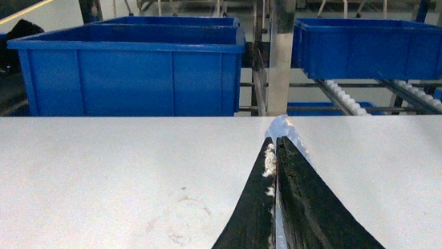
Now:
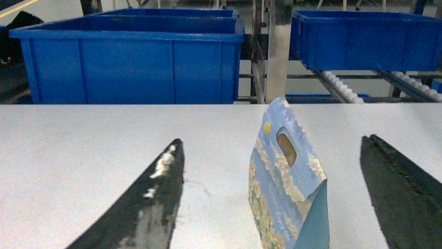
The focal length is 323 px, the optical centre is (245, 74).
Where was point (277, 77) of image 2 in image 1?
[278, 89]
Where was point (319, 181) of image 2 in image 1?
hidden
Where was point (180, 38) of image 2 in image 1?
[179, 48]
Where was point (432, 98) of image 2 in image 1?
[436, 108]
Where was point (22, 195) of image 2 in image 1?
[16, 214]
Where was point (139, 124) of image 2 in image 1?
[137, 138]
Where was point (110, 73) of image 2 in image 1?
[109, 84]
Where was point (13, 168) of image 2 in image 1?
[7, 184]
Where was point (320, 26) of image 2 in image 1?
[321, 35]
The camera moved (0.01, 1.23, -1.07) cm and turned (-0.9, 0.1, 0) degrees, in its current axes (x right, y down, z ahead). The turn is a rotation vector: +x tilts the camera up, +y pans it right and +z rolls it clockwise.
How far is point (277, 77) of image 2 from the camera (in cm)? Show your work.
Same point in image 1: (278, 89)
Lens distortion: small
Corrected for the turn = (278, 89) rotated by (0.9, -0.1, 0) degrees = (277, 84)
Disparity in y = 84 - 77 = 7 px, too small to triangulate
Estimated depth ~ 61.6 cm
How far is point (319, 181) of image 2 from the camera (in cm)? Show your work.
Same point in image 1: hidden, so can't triangulate
Estimated depth ~ 25.4 cm
